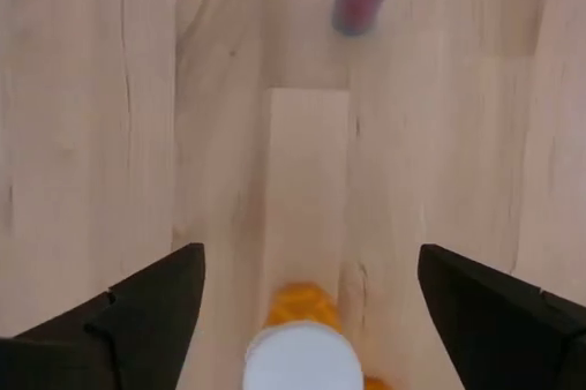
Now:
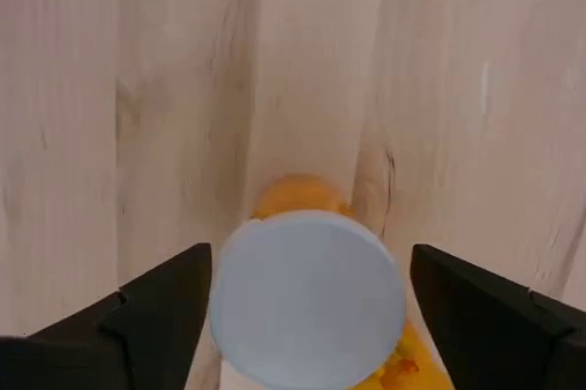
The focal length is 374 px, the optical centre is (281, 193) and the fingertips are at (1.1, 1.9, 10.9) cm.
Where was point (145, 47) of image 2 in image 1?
[190, 201]
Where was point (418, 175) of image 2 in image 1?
[384, 280]
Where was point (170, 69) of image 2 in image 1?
[206, 215]
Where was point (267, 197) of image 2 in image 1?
[275, 300]
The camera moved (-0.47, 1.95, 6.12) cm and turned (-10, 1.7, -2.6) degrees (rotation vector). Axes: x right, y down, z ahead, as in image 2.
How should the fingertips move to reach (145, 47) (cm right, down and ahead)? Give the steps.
Same point in image 1: (190, 201)
Lens distortion: small
With the camera's turn undone = (190, 201) rotated by (10, -1.7, 2.6) degrees = (178, 131)
Shift in y = 131 - 47 = 84 px
Pixels from centre = 131 - 193 = -62 px
Depth = (focal length × move down - pixels from centre × move ahead) / shift = (374 × 1.95 - (-62) × 6.12) / 84 = (729.3 - (-379.44)) / 84 = 1108.74 / 84 = 13.2 cm
Right of the camera = (x - centre x) × depth / focal length = (145 - 281) × 13.2 / 374 = -4.8 cm
Down from the camera = (y - centre y) × depth / focal length = (47 - 193) × 13.2 / 374 = -5.2 cm
From the fingertips = (right, down, depth) - fingertips = (-4.8, -5.2, 13.2) - (1.1, 1.9, 10.9) = (-5.9, -7.1, 2.3) cm
Between the fingers? no
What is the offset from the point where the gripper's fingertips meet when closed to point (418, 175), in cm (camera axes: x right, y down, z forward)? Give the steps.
Same point in image 1: (384, 280)
Lens distortion: small
With the camera's turn undone = (384, 280) rotated by (10, -1.7, 2.6) degrees = (367, 217)
Shift in x = 367 - 418 = -51 px
Pixels from centre = 367 - 281 = 86 px
Depth = (focal length × move right - pixels from centre × move ahead) / shift = (374 × (-0.47) - 86 × 6.12) / (-51) = (-175.78 - 526.32) / (-51) = -702.1 / (-51) = 13.8 cm
Right of the camera = (x - centre x) × depth / focal length = (418 - 281) × 13.8 / 374 = 5.1 cm
Down from the camera = (y - centre y) × depth / focal length = (175 - 193) × 13.8 / 374 = -0.7 cm
From the fingertips = (right, down, depth) - fingertips = (5.1, -0.7, 13.8) - (1.1, 1.9, 10.9) = (4.0, -2.6, 2.9) cm
Between the fingers? no
